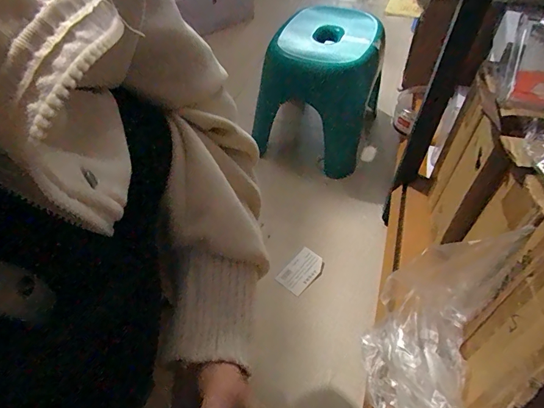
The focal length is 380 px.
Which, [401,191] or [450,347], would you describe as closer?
[450,347]

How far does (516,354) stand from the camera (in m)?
0.328

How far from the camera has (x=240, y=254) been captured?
28.3 centimetres

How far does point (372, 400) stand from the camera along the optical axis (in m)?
0.430

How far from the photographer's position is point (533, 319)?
1.048 feet

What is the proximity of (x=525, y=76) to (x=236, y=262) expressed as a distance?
1.288ft

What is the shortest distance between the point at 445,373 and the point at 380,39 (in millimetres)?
619

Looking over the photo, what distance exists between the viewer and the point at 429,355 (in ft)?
1.393

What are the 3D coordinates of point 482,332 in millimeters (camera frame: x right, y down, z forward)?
(215, 132, 392)

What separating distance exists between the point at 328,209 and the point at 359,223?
0.239ft

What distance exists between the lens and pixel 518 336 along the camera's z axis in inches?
13.17

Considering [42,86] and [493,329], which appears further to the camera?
[493,329]

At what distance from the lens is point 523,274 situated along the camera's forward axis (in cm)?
34.6

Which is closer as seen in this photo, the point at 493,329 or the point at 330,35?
the point at 493,329

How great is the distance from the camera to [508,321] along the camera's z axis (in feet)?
1.163

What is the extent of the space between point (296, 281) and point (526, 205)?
1.243 ft

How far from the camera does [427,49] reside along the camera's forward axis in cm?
76.2

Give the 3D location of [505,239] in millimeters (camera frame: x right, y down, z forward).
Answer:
(228, 36, 377)

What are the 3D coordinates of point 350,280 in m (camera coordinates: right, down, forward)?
(0.150, 0.147, 0.725)

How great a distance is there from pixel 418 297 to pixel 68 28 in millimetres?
470

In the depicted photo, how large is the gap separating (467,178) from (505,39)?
278mm

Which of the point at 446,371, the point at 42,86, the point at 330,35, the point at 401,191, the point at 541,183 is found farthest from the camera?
the point at 330,35

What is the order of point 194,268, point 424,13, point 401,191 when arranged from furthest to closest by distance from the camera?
point 424,13 → point 401,191 → point 194,268
